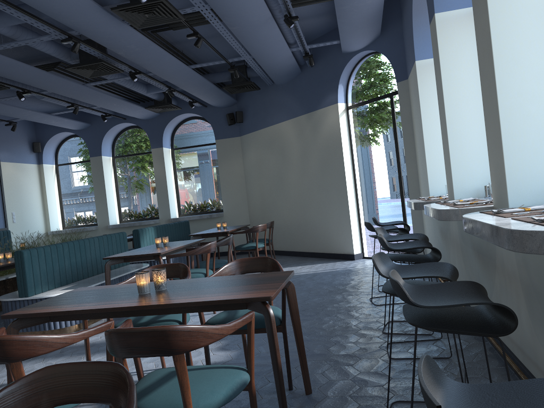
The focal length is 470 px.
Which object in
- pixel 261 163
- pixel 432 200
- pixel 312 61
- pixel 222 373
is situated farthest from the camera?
pixel 261 163

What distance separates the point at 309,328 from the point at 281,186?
5.53 meters

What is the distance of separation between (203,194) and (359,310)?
737cm

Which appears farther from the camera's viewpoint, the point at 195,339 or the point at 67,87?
the point at 67,87

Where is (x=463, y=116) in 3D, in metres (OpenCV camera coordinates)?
(1.71, -0.78, 4.19)

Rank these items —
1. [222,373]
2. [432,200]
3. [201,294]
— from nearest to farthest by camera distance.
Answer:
1. [222,373]
2. [201,294]
3. [432,200]

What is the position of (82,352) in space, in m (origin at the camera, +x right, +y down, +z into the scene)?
(-1.73, 1.35, 4.28)

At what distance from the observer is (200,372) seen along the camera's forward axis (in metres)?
2.04

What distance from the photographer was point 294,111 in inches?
353

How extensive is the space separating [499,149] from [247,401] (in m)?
2.10

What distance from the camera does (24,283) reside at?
16.2 feet

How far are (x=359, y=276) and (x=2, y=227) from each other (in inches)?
319

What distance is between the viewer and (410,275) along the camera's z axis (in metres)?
2.37

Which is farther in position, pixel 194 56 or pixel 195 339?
pixel 194 56

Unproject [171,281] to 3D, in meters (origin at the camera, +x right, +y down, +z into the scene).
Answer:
(-0.63, 0.48, 2.95)

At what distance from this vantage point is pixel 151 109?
1032cm

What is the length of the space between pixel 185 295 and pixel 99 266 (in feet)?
14.2

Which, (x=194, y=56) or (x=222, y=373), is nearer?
(x=222, y=373)

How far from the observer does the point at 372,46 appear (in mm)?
7224

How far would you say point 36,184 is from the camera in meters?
11.6

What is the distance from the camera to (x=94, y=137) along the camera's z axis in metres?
11.4

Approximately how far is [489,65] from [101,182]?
10.2 m

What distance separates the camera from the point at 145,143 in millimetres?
11706
